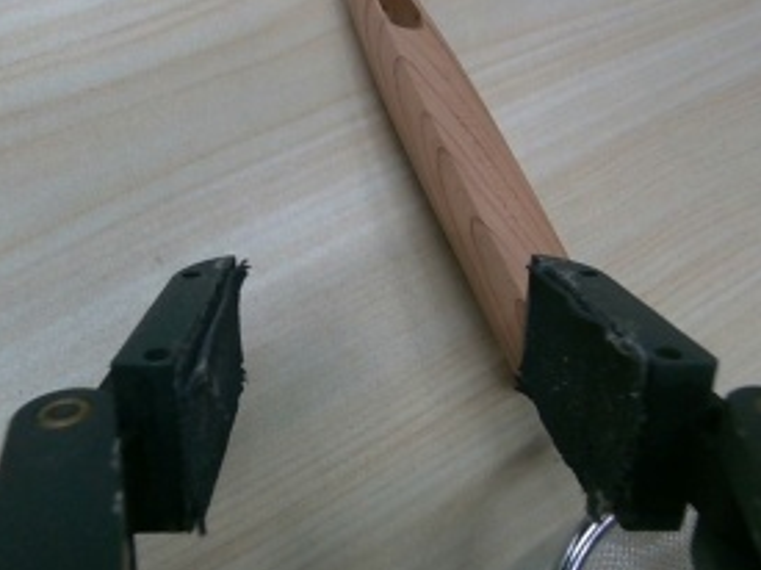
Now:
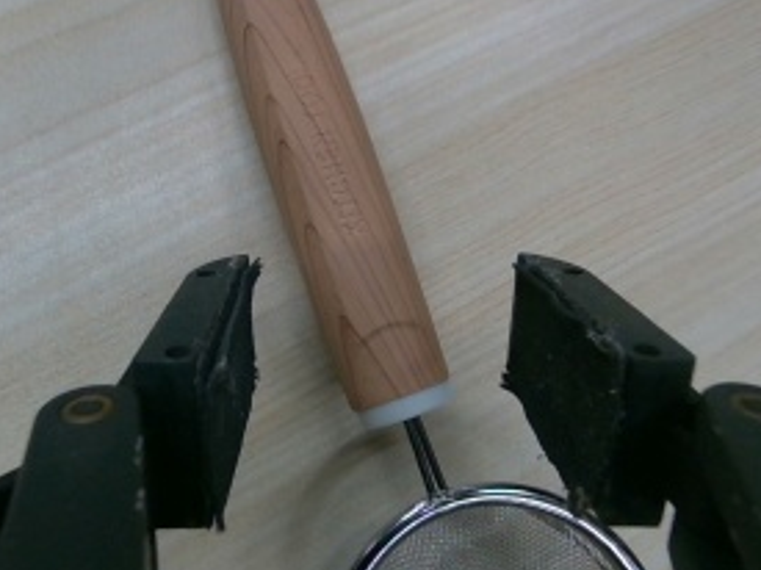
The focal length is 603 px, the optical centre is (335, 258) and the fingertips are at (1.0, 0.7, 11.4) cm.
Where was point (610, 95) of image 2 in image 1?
[704, 131]
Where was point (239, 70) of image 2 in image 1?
[384, 102]
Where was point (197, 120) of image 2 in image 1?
[343, 148]
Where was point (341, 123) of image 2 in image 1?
[492, 133]
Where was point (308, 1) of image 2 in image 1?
[445, 43]
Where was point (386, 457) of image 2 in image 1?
[548, 471]
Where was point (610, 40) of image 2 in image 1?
[696, 86]
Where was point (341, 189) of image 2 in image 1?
[502, 187]
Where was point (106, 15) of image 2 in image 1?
[259, 61]
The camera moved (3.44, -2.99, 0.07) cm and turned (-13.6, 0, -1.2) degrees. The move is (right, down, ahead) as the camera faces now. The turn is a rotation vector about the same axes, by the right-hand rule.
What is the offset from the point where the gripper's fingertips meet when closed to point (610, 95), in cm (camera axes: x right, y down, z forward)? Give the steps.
Same point in image 1: (704, 131)
Lens distortion: small
Without the rotation = (704, 131) rotated by (13.6, 0, 1.2) degrees = (739, -21)
Shift in x = 739 - 610 = 129 px
Pixels from centre = 739 - 335 = 404 px
Depth = (focal length · move right - pixels from centre · move ahead) / shift = (603 · 3.44 - 404 · 0.07) / 129 = (2074.32 - 28.28) / 129 = 2046.04 / 129 = 15.9 cm
Right of the camera = (x - centre x) · depth / focal length = (610 - 335) · 15.9 / 603 = 7.3 cm
Down from the camera = (y - centre y) · depth / focal length = (95 - 258) · 15.9 / 603 = -4.3 cm
Offset = (right, down, depth) - fingertips = (7.3, -4.3, 15.9) - (1.0, 0.7, 11.4) = (6.3, -5.0, 4.5) cm
Between the fingers? no
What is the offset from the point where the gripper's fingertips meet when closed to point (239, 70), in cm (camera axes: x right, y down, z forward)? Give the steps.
Same point in image 1: (384, 102)
Lens distortion: small
Without the rotation = (384, 102) rotated by (13.6, 0, 1.2) degrees = (394, -63)
Shift in x = 394 - 239 = 155 px
Pixels from centre = 394 - 335 = 59 px
Depth = (focal length · move right - pixels from centre · move ahead) / shift = (603 · 3.44 - 59 · 0.07) / 155 = (2074.32 - 4.13) / 155 = 2070.19 / 155 = 13.4 cm
Right of the camera = (x - centre x) · depth / focal length = (239 - 335) · 13.4 / 603 = -2.1 cm
Down from the camera = (y - centre y) · depth / focal length = (70 - 258) · 13.4 / 603 = -4.2 cm
Offset = (right, down, depth) - fingertips = (-2.1, -4.2, 13.4) - (1.0, 0.7, 11.4) = (-3.1, -4.9, 2.0) cm
Between the fingers? no
